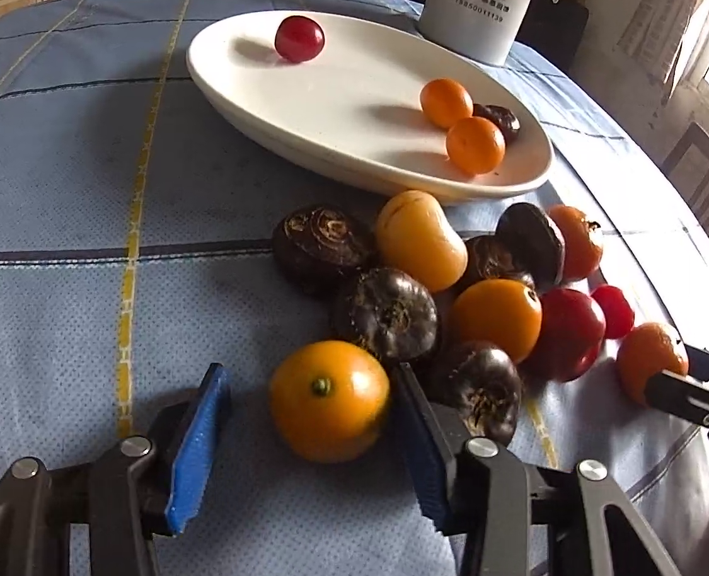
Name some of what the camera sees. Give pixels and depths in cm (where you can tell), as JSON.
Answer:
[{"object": "blue cloth", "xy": [0, 217], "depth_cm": 12.8}, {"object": "yellow-orange fruit", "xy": [328, 399], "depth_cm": 9.7}, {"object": "white oval dish", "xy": [290, 128]}, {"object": "red fruit", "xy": [300, 40], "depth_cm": 24.5}]

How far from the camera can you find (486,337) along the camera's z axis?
0.441 feet

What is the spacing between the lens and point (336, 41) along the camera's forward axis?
0.980 ft

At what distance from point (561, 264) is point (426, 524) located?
0.440 feet

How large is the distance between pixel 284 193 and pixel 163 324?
0.09 meters

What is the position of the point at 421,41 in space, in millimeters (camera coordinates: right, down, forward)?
(71, -232, 313)

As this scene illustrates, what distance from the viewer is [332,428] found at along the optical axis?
0.10 meters

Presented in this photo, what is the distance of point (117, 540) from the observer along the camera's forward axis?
1.75 inches

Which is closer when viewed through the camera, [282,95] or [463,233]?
[463,233]

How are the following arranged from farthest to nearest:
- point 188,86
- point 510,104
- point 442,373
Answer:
point 510,104 → point 188,86 → point 442,373

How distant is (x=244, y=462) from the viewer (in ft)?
0.36

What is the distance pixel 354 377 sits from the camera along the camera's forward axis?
10.1cm

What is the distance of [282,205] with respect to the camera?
181 millimetres

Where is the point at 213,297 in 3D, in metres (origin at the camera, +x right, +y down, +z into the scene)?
(-0.054, 0.004, 0.142)

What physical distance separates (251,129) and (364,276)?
89 millimetres

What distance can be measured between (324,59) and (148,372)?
0.916 feet

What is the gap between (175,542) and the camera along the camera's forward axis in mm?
88

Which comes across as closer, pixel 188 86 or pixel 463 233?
pixel 463 233
